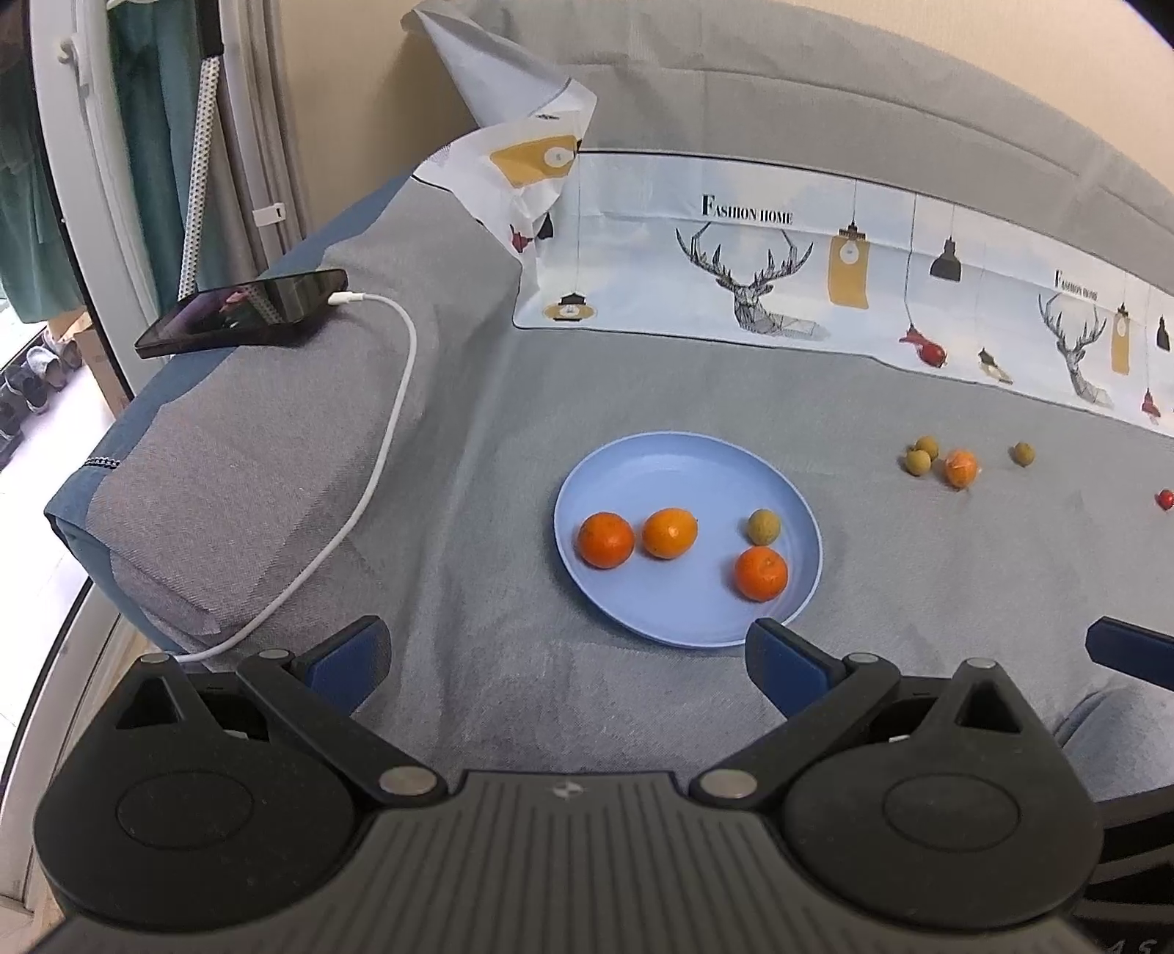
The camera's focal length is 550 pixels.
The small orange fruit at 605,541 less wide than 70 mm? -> Yes
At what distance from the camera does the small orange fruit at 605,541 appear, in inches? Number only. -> 13.8
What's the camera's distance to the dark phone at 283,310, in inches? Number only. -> 11.0
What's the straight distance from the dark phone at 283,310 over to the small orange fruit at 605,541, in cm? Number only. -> 24.9
